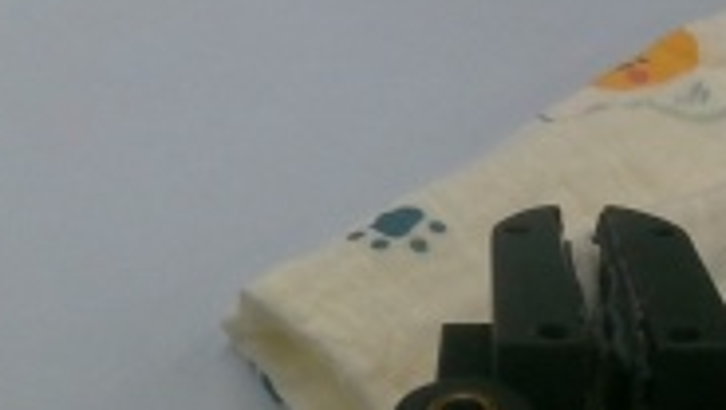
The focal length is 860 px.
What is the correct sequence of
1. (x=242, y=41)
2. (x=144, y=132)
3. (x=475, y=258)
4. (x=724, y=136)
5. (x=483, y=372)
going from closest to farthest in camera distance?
(x=483, y=372) < (x=475, y=258) < (x=724, y=136) < (x=144, y=132) < (x=242, y=41)

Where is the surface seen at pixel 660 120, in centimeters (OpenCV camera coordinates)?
(7.4, -2.2, 20.8)

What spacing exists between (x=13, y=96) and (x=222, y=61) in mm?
54

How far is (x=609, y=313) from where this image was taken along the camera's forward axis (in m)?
0.098

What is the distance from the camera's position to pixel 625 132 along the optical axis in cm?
20.6

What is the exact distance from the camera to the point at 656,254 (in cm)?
9.8

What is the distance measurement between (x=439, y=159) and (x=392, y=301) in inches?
2.14

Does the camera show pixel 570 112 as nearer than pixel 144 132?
Yes

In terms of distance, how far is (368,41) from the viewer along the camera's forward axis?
253 millimetres

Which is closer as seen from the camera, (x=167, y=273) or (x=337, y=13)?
(x=167, y=273)

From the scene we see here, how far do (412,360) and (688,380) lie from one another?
8.8 cm

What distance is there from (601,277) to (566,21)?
0.521ft

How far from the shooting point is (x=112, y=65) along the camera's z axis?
25.7 cm

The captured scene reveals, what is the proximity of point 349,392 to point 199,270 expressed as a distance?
5.2cm

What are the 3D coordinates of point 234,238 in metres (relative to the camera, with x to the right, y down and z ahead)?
(-0.028, 0.008, 0.204)

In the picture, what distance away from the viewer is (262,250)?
0.656ft

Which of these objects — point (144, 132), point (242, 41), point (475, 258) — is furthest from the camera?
point (242, 41)

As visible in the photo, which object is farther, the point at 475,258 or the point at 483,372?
the point at 475,258

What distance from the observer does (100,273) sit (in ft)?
0.659

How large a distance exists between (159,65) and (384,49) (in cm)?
6.2

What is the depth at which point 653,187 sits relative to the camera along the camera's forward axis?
0.630ft

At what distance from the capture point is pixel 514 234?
11.3cm

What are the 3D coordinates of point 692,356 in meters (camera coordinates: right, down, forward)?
(0.032, 0.015, 0.078)
